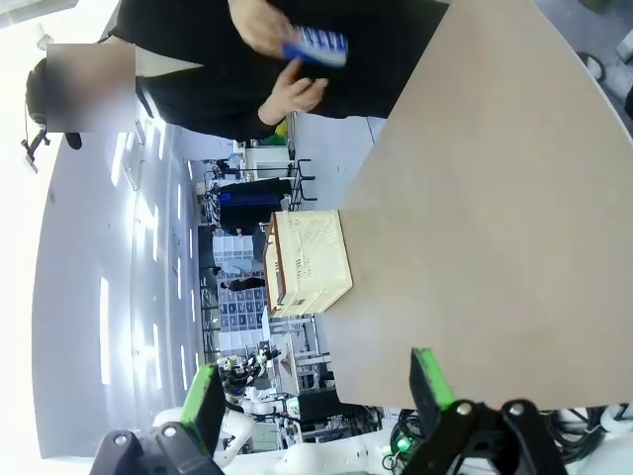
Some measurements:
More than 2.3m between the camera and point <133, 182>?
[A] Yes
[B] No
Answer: A
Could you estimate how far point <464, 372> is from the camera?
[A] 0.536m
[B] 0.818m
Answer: A
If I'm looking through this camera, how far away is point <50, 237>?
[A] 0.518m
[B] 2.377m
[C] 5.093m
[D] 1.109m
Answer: B
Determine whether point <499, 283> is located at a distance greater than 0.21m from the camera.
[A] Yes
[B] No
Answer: A
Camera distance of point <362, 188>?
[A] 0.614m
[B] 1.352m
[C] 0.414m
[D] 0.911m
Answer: D
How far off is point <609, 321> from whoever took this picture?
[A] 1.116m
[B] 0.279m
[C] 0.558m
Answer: B
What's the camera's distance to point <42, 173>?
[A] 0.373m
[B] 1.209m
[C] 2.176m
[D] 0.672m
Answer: C
